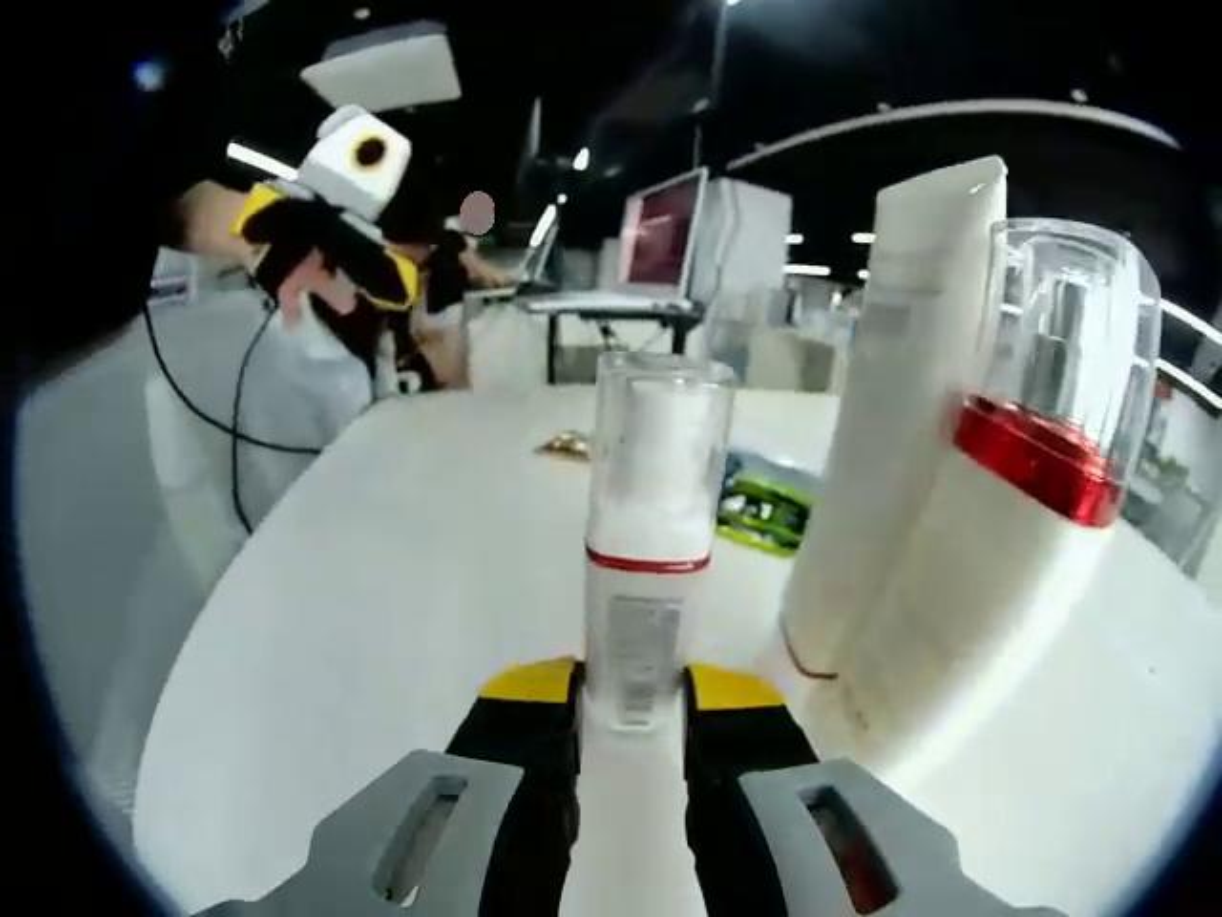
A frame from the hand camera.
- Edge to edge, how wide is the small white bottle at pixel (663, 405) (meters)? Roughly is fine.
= 0.03
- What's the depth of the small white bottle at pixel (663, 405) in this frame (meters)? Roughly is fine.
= 0.07
